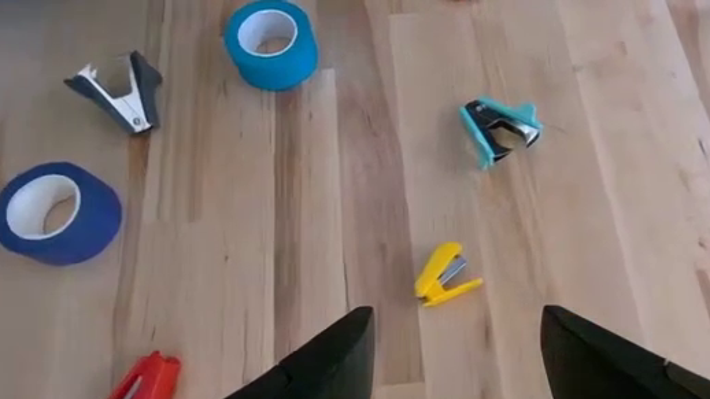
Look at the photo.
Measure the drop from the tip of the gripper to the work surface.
163 millimeters
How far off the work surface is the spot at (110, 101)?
20 millimeters
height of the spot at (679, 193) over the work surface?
0 millimeters
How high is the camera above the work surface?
272 millimeters
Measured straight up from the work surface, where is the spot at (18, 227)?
22 millimeters
